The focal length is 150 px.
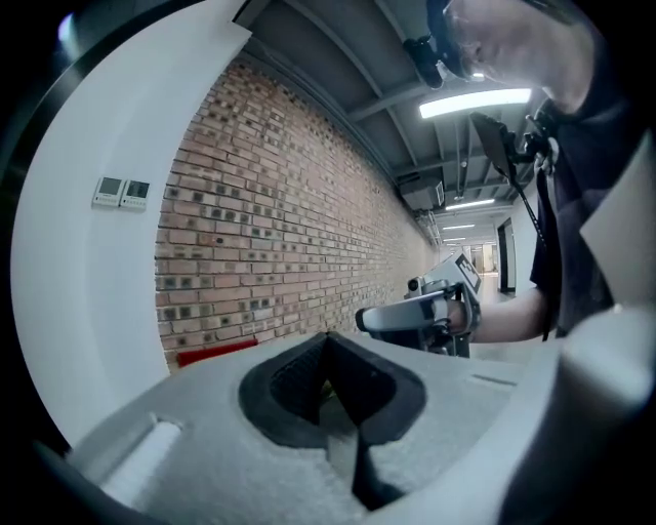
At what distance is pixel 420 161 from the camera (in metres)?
2.12

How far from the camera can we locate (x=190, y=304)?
48.6 centimetres

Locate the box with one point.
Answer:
(215, 353)

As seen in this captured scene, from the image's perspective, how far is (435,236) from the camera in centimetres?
475.8

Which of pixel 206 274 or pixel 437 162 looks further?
pixel 437 162

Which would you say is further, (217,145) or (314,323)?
(314,323)

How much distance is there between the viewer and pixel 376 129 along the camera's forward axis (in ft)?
5.37

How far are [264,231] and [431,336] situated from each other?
804 millimetres

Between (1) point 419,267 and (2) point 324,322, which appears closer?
(2) point 324,322

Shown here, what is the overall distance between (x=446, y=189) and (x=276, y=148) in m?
3.53

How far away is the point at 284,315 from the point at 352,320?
746mm

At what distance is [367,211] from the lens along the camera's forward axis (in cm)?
170.8

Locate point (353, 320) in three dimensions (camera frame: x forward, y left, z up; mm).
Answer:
(1358, -235, -594)

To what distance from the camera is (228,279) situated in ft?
2.04

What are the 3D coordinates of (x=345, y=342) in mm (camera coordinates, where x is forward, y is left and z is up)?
(94, -12, -58)

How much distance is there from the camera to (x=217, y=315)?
567 millimetres

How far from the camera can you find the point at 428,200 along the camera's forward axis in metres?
2.68

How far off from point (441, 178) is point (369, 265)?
250.8cm
